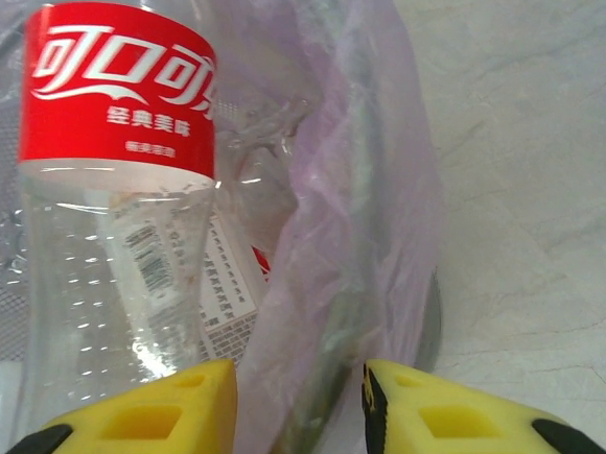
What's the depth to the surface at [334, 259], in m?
0.092 metres
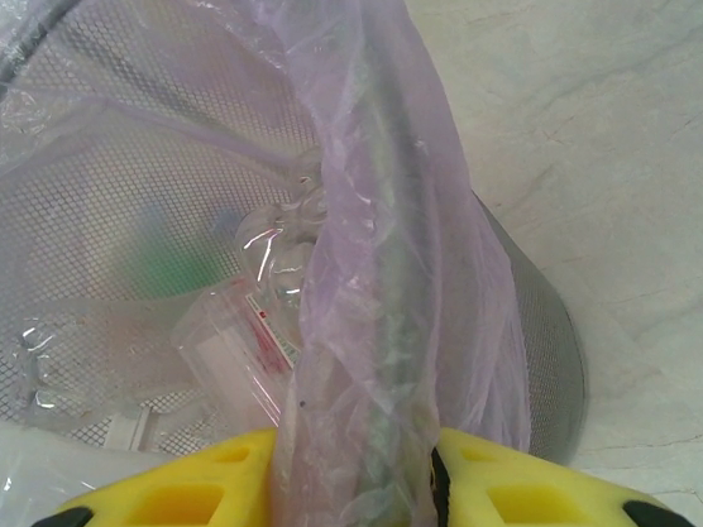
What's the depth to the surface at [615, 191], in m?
0.324 metres
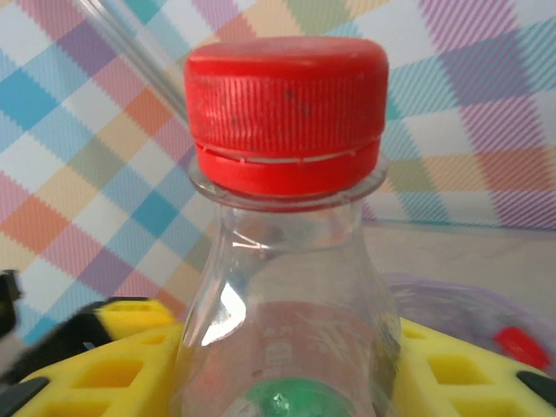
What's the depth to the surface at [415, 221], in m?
0.741 metres
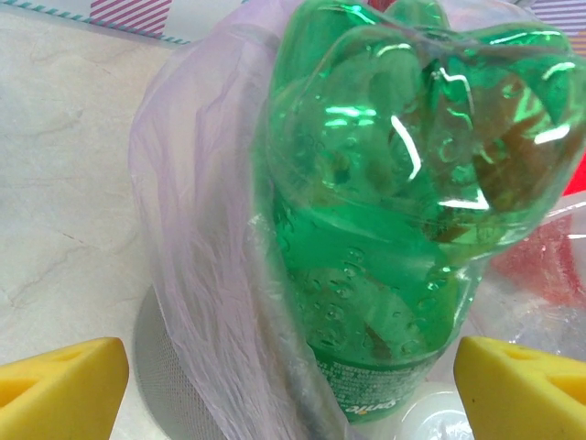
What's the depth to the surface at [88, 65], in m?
0.398 metres
